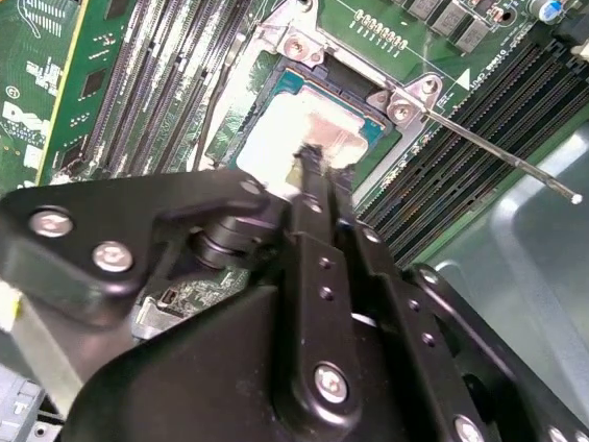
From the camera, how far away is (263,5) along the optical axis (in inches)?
5.43

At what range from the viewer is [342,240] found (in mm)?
125

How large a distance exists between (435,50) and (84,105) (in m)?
0.127

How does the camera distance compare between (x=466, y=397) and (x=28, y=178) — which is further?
(x=28, y=178)

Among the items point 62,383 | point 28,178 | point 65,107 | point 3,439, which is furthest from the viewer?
point 3,439

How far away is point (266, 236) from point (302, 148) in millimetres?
63

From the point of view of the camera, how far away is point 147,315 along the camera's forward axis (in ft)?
0.792

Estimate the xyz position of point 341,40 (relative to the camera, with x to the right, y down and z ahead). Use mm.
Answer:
(17, -64, 145)

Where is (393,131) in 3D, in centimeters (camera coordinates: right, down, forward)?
(4.0, -3.6, 16.8)

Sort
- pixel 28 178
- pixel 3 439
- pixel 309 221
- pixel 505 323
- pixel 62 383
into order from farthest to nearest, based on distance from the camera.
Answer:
pixel 3 439 → pixel 28 178 → pixel 505 323 → pixel 309 221 → pixel 62 383

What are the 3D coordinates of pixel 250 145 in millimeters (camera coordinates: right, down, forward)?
(-17, -30, 164)

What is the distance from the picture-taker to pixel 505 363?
97mm

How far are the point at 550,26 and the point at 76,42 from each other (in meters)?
0.150

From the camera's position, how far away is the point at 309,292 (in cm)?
8.0

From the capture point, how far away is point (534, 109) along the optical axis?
0.516 feet

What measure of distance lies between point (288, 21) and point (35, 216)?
108 millimetres

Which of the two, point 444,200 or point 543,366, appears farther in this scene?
point 444,200

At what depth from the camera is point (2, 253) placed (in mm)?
64

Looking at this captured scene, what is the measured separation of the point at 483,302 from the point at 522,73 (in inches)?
3.62

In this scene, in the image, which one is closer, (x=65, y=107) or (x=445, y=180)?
(x=65, y=107)

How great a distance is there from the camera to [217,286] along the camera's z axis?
23.2 cm

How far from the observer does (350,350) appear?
2.80 inches

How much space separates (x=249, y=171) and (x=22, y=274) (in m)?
0.115
